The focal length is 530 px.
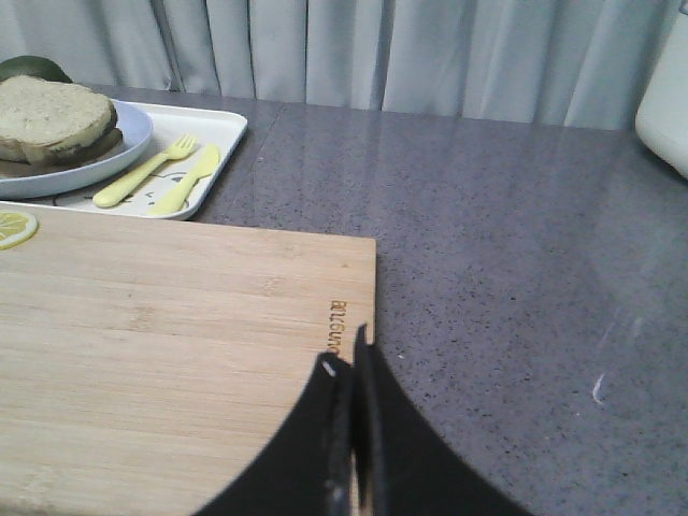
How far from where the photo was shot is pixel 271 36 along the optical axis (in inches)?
27.85

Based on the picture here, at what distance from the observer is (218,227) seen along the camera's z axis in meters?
0.419

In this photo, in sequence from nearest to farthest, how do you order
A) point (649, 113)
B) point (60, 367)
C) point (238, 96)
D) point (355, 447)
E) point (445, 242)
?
1. point (355, 447)
2. point (60, 367)
3. point (445, 242)
4. point (649, 113)
5. point (238, 96)

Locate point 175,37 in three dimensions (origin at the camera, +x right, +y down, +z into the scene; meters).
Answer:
(-0.221, -0.280, 0.716)

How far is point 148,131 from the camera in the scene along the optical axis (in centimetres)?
53.5

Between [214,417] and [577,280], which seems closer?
[214,417]

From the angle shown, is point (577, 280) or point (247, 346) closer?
point (247, 346)

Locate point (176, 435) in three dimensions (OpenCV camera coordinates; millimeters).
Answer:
(-79, 92, 258)

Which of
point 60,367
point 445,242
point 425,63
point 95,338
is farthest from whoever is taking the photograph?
point 425,63

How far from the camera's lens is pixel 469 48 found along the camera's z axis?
0.695 m

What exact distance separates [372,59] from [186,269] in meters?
0.448

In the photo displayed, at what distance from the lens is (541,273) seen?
42.9 cm

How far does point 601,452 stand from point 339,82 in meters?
0.583

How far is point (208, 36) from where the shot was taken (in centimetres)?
71.9

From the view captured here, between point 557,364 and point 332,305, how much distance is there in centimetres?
14.9

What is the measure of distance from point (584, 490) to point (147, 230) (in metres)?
0.333

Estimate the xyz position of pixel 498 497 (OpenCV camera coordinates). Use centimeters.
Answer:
(1.9, 3.0, 6.4)

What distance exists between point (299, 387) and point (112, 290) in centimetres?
14.7

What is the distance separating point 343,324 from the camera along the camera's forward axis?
1.091ft

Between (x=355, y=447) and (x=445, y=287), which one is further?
(x=445, y=287)

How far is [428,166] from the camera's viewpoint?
1.955 ft

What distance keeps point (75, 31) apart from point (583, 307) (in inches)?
28.17

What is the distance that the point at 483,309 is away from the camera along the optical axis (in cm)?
38.4
